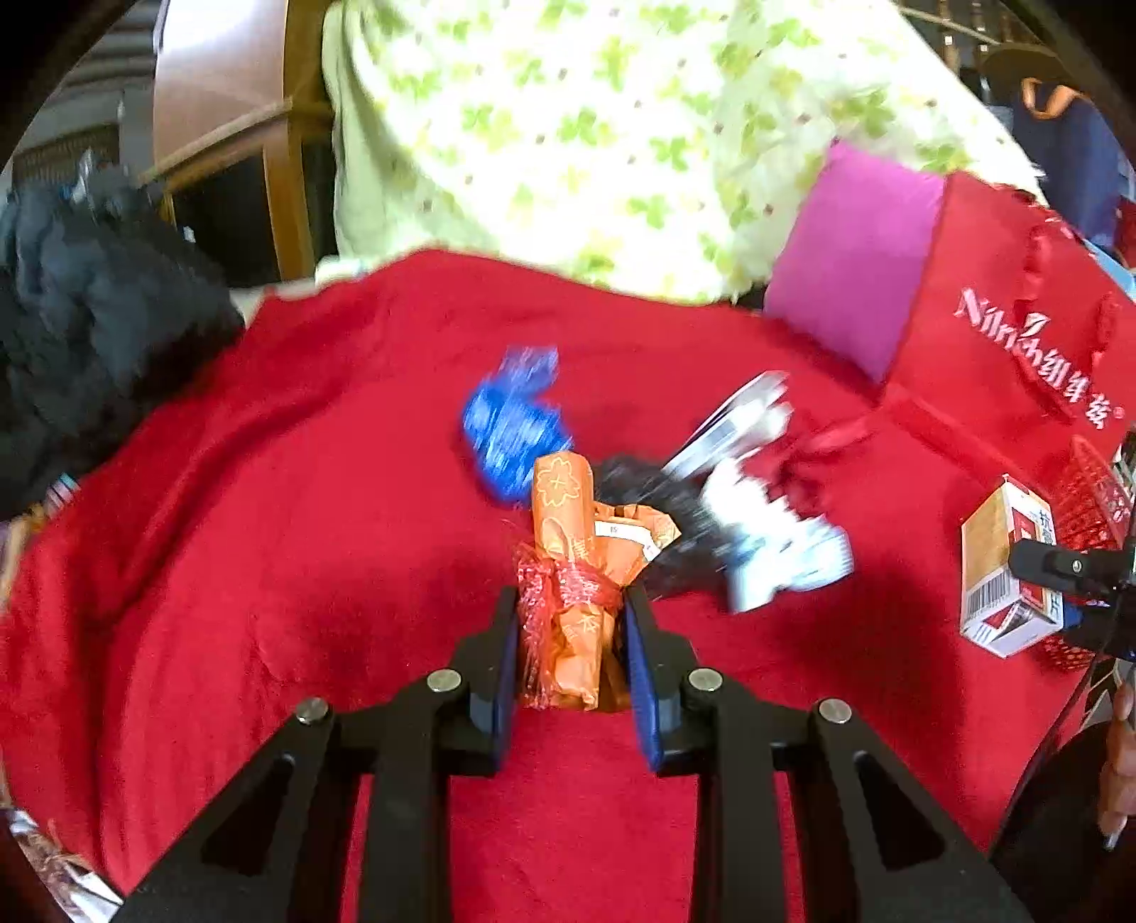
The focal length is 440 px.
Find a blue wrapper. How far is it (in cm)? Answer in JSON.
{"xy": [510, 431], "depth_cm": 28.9}
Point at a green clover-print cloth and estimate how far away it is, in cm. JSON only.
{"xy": [640, 148], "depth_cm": 71.4}
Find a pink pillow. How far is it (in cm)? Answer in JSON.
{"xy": [850, 267], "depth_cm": 47.0}
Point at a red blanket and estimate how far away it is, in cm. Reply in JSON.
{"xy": [293, 533], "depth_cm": 28.1}
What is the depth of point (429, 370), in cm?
46.2
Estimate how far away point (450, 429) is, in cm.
37.9
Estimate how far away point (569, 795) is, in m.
0.171
